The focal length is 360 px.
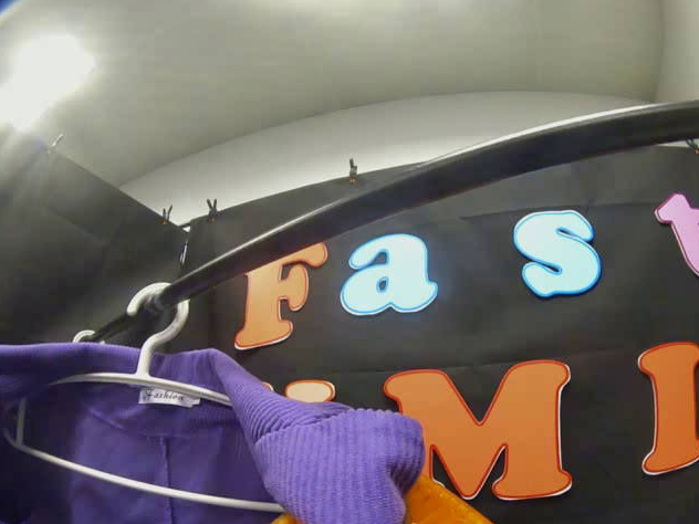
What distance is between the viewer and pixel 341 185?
1161 mm

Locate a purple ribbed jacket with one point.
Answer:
(124, 503)

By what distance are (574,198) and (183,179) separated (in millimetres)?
2699

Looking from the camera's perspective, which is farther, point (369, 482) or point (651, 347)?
point (651, 347)

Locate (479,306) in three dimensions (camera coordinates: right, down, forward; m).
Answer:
(0.282, 0.105, 0.727)

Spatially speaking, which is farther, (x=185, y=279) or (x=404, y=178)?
(x=185, y=279)

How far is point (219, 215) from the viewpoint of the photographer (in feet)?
4.467

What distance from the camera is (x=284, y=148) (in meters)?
2.240

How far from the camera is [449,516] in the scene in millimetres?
77

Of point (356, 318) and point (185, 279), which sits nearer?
point (185, 279)

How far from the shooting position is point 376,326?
2.631 ft

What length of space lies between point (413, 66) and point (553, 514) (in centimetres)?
244.3

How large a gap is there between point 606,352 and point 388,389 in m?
0.470

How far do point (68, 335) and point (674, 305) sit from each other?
1.556 metres

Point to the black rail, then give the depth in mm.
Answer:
(456,171), 135 mm

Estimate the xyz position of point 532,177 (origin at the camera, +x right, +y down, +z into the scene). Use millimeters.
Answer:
(504, -288, 880)

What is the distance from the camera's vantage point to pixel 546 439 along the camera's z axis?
50.2cm

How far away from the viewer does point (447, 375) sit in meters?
0.664

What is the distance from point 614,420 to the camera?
46.2 centimetres
